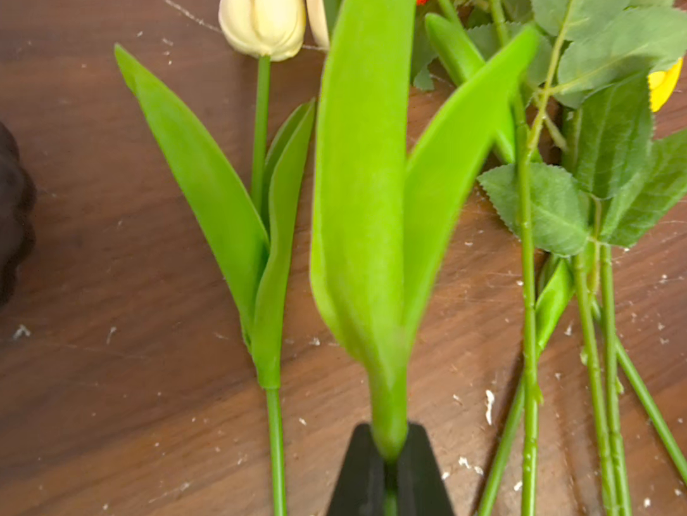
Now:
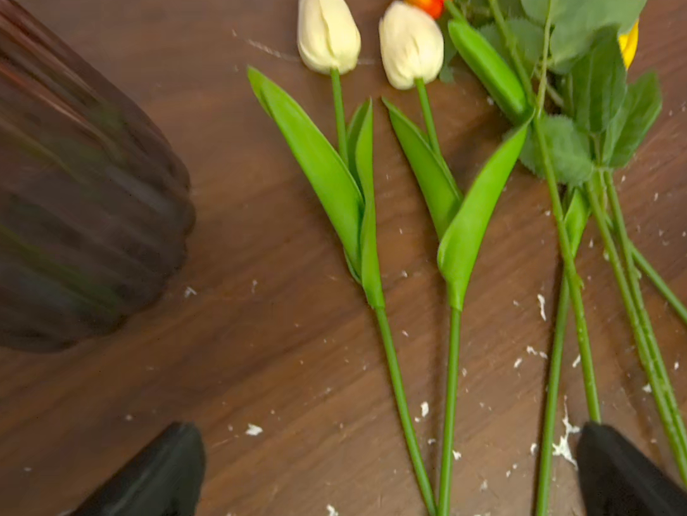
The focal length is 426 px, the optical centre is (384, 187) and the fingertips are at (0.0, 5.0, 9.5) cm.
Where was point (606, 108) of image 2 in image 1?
[618, 170]
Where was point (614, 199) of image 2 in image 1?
[608, 281]
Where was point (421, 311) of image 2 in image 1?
[330, 394]
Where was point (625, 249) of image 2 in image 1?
[609, 346]
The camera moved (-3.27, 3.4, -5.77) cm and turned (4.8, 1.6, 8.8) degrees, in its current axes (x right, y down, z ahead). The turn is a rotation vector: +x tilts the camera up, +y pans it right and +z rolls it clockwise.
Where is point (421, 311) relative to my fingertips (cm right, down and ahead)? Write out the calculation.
Same point in image 1: (330, 394)
Lens distortion: small
Without the rotation = (330, 394) rotated by (-4.8, -1.6, -8.8) degrees = (352, 448)
Shift in y = 448 - 311 = 137 px
Pixels from centre = 448 - 187 = 261 px
Depth = (focal length × move down - pixels from centre × move ahead) / shift = (426 × 3.4 - 261 × (-5.77)) / 137 = (1448.4 - (-1505.97)) / 137 = 2954.37 / 137 = 21.6 cm
Right of the camera ≈ 1.8 cm
Down from the camera ≈ 5.8 cm
From the fingertips = (right, down, depth) - fingertips = (1.8, 5.8, 21.6) - (0.0, 5.0, 9.5) = (1.8, 0.8, 12.1) cm
Between the fingers? no
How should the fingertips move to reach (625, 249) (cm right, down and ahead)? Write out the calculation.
Same point in image 1: (609, 346)
Lens distortion: small
Without the rotation = (609, 346) rotated by (-4.8, -1.6, -8.8) degrees = (626, 348)
Shift in y = 348 - 249 = 99 px
Pixels from centre = 348 - 187 = 161 px
Depth = (focal length × move down - pixels from centre × move ahead) / shift = (426 × 3.4 - 161 × (-5.77)) / 99 = (1448.4 - (-928.97)) / 99 = 2377.37 / 99 = 24.0 cm
Right of the camera ≈ 13.6 cm
Down from the camera ≈ 3.2 cm
From the fingertips = (right, down, depth) - fingertips = (13.6, 3.2, 24.0) - (0.0, 5.0, 9.5) = (13.6, -1.8, 14.5) cm
Between the fingers? no
